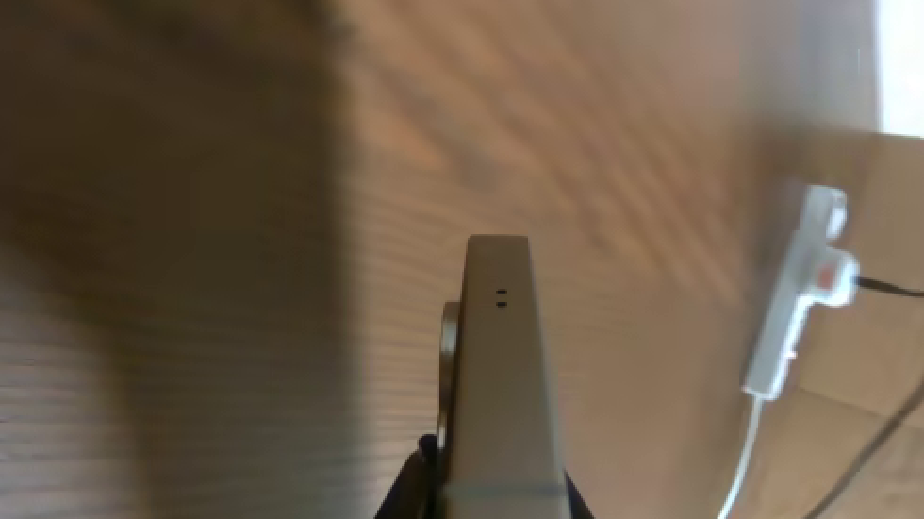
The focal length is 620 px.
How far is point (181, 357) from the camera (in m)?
0.117
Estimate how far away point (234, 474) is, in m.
0.134
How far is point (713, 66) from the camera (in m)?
0.298
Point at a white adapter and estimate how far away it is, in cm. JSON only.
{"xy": [819, 270], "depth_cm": 55.1}
